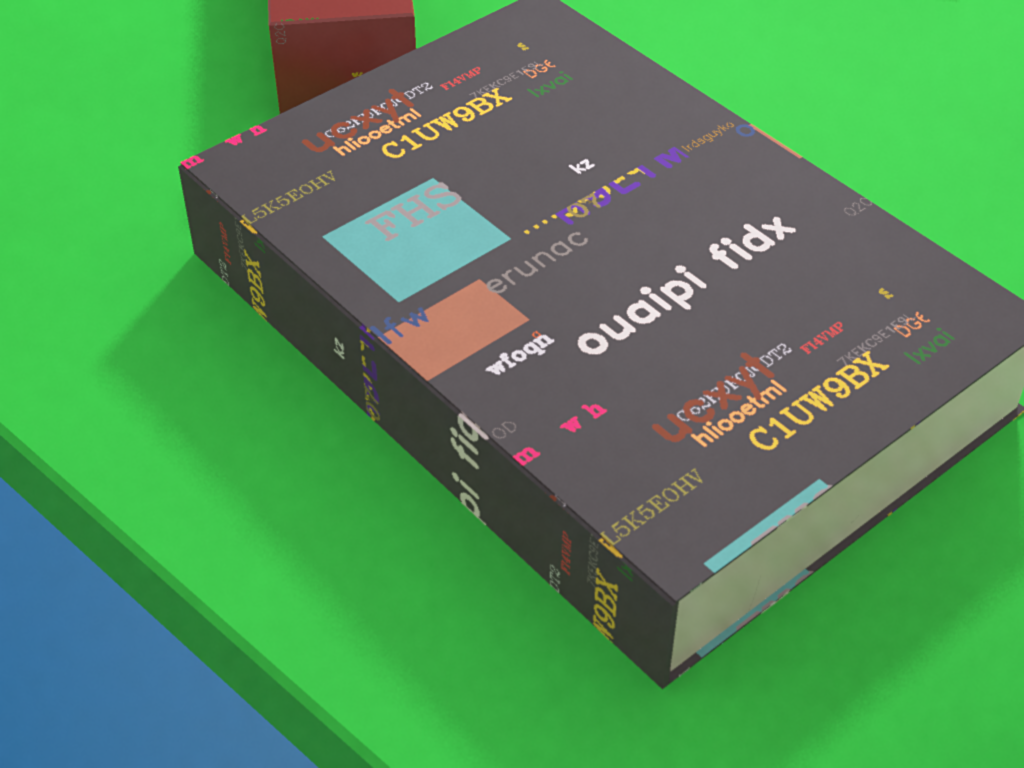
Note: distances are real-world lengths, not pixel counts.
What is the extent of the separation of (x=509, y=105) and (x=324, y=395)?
10.6 centimetres

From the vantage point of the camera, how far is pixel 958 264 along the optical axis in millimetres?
442

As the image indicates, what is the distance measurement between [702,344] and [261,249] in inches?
4.92

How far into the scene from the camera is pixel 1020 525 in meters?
0.42

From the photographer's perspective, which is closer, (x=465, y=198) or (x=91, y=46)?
(x=465, y=198)

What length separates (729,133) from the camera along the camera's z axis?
0.48m

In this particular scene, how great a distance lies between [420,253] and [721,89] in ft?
0.52

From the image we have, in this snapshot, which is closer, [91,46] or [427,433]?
[427,433]

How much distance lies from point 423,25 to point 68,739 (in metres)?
0.76

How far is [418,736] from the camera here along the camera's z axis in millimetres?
381

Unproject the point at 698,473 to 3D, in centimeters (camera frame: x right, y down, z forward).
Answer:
(4.4, 2.1, 39.1)

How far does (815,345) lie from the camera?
0.42 metres

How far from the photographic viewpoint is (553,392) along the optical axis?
0.41 m

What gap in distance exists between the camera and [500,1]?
0.59 metres

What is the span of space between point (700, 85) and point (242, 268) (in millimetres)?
178

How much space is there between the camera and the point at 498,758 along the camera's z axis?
37.7cm

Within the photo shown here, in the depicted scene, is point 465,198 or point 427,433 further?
point 465,198

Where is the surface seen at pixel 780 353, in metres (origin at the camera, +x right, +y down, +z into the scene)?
(0.068, -0.008, 0.419)

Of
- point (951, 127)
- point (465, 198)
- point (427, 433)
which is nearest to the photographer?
point (427, 433)

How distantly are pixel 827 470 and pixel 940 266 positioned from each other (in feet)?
0.27

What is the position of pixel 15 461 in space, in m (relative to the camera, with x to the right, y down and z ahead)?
(-0.136, 0.021, 0.451)

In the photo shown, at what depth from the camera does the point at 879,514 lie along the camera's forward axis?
0.42 m

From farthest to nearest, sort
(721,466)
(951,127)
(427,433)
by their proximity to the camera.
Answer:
(951,127)
(427,433)
(721,466)
